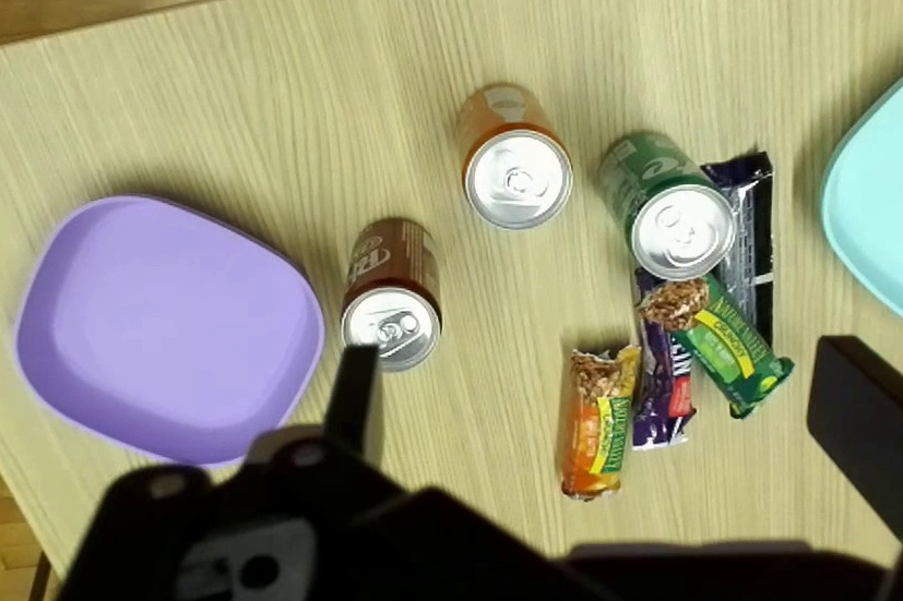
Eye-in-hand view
1. The purple plastic plate width, in cm? No need to be exact.
About 18 centimetres.
2. The green Sprite can at (x=670, y=207): how wide, in cm? No need to be exact.
About 5 centimetres.
3. Find the distance between the green Sprite can at (x=670, y=207) and the purple plastic plate at (x=170, y=320). Answer in cm. No need to be exact.
About 34 centimetres.
4. What is the depth value of the purple plastic plate, in cm? No need to be exact.
About 54 centimetres.
5. The orange can at (x=514, y=153) less wide than 6.7 centimetres?
Yes.
